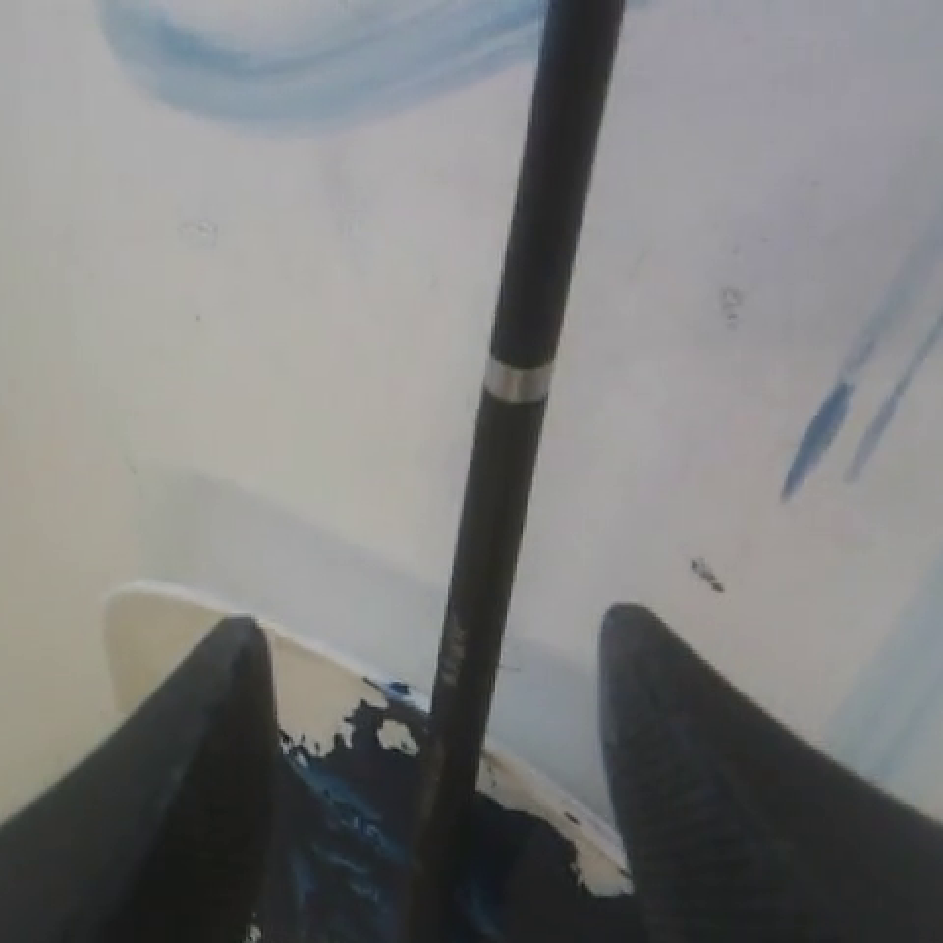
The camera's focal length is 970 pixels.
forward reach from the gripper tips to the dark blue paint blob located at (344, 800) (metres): 0.11
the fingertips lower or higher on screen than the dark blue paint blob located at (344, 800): higher
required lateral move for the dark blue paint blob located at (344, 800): left
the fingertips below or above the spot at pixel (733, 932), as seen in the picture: above
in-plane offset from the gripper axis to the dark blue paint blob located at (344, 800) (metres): left 0.02 / down 0.11
